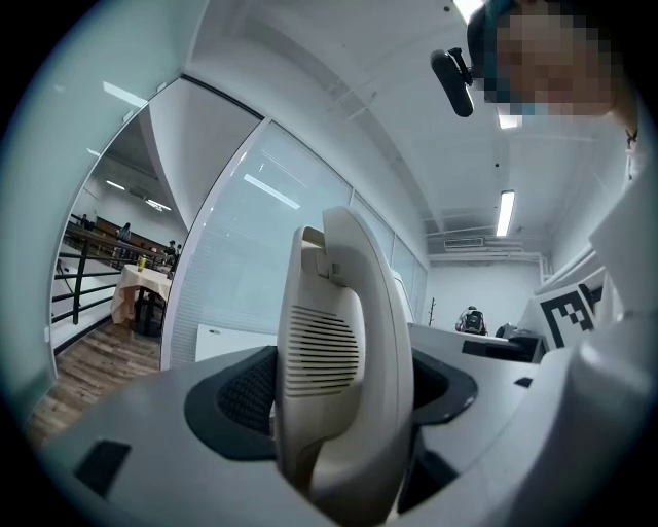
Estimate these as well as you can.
### Tell me the distance between the camera and the spot at (372,190). Use meters. Answer in a sentence.
The camera is separated from the spot at (372,190) by 1.87 m.

### Tell me the distance between the camera and the spot at (325,150). Use meters. Answer in a sentence.
The camera is separated from the spot at (325,150) by 1.34 m.

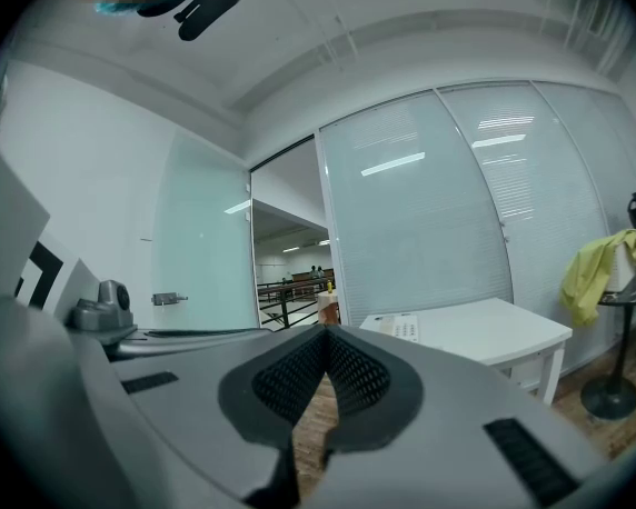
### Tell me the distance between the camera and the spot at (230,101). Use meters. Answer in a sentence.
The camera is separated from the spot at (230,101) by 1.59 m.

### Tell me the distance between the camera and the spot at (307,236). Use meters. Answer in a sentence.
The camera is separated from the spot at (307,236) by 4.14 m.

